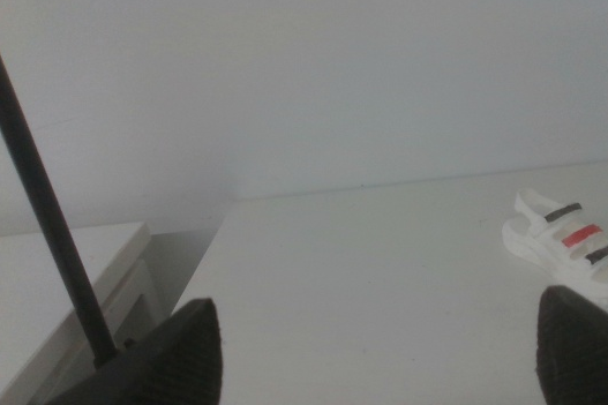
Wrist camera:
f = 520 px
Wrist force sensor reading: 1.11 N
### Compared with the jaws, is the shoe at column 573, row 244 on the left or the right?
right

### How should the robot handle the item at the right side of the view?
Gently, with a light grip.

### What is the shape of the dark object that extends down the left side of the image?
Long, thin and straight.

### If the hand keeps moving straight where it points, how far until the fingertips are level with the shoe at column 573, row 244, in millimeters? A rough figure will do. Write numbers in words.
two hundred seventy-one millimetres

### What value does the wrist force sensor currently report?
The wrist force sensor reports 1.11 N.

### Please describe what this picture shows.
The picture shows a mostly bare white surface against a pale wall, with a white item bearing dark and red stripes at the right, a dark pole at the left, and dark gripper fingers at the lower edge.

